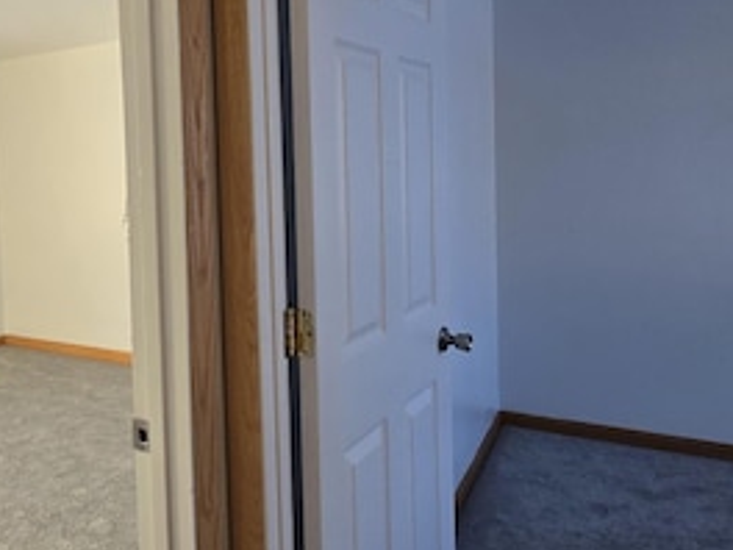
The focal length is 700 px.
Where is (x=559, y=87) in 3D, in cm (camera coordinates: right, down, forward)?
(86, -94, 374)

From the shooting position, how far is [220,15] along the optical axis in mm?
1132

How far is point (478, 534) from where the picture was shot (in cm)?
290

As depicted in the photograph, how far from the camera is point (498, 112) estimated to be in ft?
12.5

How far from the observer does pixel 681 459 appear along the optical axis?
375cm

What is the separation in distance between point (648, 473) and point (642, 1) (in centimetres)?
210

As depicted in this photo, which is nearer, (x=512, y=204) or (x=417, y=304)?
(x=417, y=304)

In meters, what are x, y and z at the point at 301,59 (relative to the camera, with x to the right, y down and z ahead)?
(-0.12, -0.38, 1.22)

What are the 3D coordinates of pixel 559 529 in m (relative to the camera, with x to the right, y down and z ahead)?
(0.63, 0.91, 2.99)

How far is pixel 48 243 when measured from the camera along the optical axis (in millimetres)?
4893

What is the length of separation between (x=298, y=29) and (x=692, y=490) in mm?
2882

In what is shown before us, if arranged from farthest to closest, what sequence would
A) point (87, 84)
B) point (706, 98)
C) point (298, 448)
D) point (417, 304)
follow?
point (87, 84) > point (706, 98) > point (417, 304) > point (298, 448)

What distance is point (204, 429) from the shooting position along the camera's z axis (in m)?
1.19

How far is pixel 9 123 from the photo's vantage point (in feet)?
15.8

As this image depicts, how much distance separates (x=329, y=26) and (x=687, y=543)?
245cm

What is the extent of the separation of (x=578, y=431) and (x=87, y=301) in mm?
3189

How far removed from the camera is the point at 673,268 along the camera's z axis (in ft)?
12.3

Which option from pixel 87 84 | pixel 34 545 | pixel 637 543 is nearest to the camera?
pixel 34 545

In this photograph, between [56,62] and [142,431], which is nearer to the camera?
[142,431]

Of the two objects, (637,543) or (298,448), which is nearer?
(298,448)

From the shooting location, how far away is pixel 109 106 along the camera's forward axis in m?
4.58

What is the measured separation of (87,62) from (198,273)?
411 centimetres

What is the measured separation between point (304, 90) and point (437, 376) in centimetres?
93
